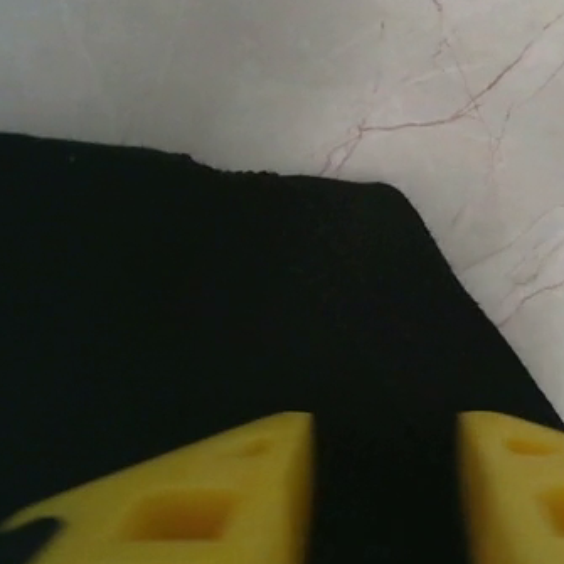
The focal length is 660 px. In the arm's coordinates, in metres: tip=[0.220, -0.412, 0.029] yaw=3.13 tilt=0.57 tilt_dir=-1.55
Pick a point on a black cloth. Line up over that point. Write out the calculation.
Black cloth: at (74, 308)
Going straight down, the gripper lands at: (386, 443)
Error right in the image ≈ -0.046 m
Error up in the image ≈ 0.019 m
Image right, in the arm's axes = (cos(yaw), sin(yaw)) = (cos(3.13), sin(3.13)) = (-1.000, 0.012)
Image up, in the arm's axes = (-sin(yaw), cos(yaw)) = (-0.012, -1.000)
Move = error right · image right + error up · image up = -0.046 · (-1.000, 0.012) + 0.019 · (-0.012, -1.000) = (0.046, -0.020) m
Target = tip + move = (0.220, -0.412) + (0.046, -0.020) = (0.266, -0.432) m
Length of the move = √(0.046² + (-0.020)²) = 0.050 m
Lined up already (within 0.02 m)? 0.050 ≥ 0.02, so no
